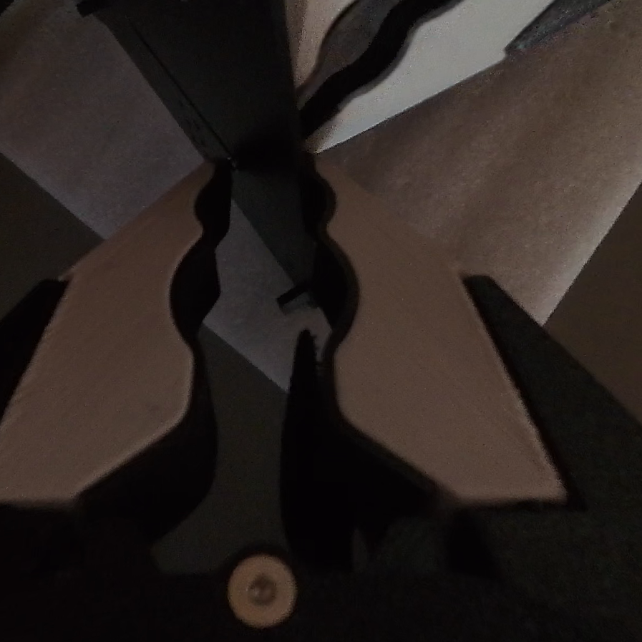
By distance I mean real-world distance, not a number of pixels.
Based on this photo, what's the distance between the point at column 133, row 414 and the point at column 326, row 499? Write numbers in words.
Ninety-three millimetres.
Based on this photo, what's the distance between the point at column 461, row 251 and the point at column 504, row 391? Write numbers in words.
Ninety millimetres.
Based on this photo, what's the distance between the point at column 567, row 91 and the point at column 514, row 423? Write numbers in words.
One hundred thirty-two millimetres.
